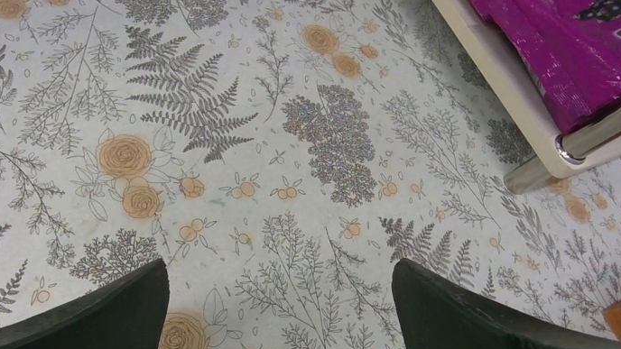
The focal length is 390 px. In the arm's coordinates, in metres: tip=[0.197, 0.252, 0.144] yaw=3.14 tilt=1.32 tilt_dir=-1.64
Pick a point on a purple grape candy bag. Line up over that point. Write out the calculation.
Purple grape candy bag: at (585, 40)
Where the gripper would land: (235, 327)
Error right in the picture ≈ 0.246 m
Error up in the picture ≈ 0.203 m
Picture right, in the arm's axes = (cos(yaw), sin(yaw)) = (cos(3.14), sin(3.14)) = (-1.000, 0.002)
Picture up, in the arm's axes = (-sin(yaw), cos(yaw)) = (-0.002, -1.000)
Move = error right × picture right + error up × picture up = 0.246 × (-1.000, 0.002) + 0.203 × (-0.002, -1.000) = (-0.246, -0.203) m
Target = tip + move = (0.197, 0.252) + (-0.246, -0.203) = (-0.049, 0.049) m
Distance to move = √((-0.246)² + (-0.203)²) = 0.319 m
Lined up before the move (within 0.02 m)? 0.319 ≥ 0.02, so no
